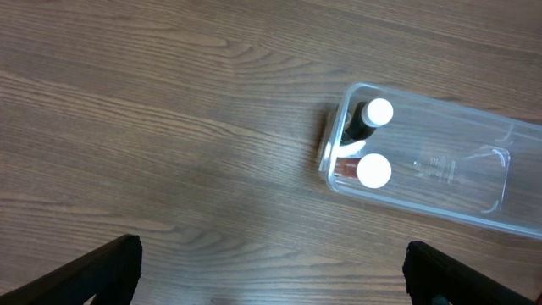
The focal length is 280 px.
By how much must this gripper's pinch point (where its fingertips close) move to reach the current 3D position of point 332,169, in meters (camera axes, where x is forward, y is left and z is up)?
(0.254, -0.077, 0.014)

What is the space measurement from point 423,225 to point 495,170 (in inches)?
5.83

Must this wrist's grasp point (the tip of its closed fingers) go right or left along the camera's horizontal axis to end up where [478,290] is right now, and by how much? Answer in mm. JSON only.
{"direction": "right", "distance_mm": 48}

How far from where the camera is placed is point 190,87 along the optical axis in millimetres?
405

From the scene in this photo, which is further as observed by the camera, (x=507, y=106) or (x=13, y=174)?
(x=507, y=106)

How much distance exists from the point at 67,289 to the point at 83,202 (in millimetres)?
394

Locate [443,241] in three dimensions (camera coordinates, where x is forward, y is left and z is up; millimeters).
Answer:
(418, -263, -136)

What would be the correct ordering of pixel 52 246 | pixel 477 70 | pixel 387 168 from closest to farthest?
1. pixel 387 168
2. pixel 52 246
3. pixel 477 70

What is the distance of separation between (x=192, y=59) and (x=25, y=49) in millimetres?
237

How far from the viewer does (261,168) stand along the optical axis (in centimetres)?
40.6

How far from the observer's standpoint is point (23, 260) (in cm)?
37.8

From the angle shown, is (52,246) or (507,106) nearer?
(52,246)

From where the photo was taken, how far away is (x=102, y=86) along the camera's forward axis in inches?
15.61

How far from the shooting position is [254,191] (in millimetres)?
404

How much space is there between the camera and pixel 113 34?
40.1cm

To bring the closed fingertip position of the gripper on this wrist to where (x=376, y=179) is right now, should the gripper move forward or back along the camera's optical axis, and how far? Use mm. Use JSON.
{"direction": "forward", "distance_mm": 177}

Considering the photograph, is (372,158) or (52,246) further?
(52,246)

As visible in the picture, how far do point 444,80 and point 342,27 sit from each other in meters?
0.18

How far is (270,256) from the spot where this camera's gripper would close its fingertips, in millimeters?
327

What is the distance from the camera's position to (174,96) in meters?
0.40

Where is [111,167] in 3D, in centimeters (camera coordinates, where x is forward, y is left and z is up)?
(39.2, 23.0, -2.0)

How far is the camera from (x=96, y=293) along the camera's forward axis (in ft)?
0.24

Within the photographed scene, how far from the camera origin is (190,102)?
40.4cm

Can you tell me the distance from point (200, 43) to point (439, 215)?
44.7cm

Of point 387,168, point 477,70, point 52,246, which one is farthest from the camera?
point 477,70

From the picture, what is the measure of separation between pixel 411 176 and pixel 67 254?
0.51m

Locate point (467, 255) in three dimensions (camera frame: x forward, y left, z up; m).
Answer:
(0.420, -0.301, -0.158)
